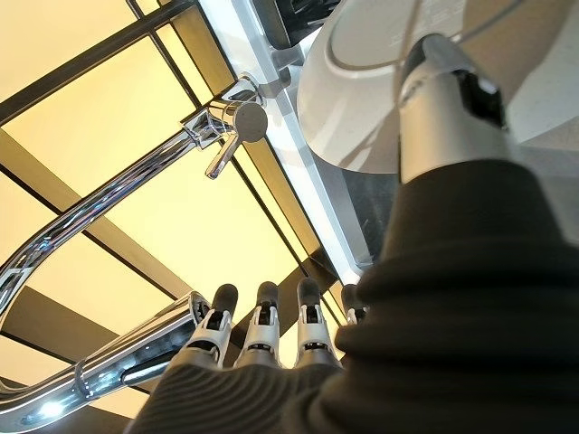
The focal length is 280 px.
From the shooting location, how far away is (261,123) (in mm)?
289

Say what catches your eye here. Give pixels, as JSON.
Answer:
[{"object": "chrome faucet", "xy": [136, 181]}]
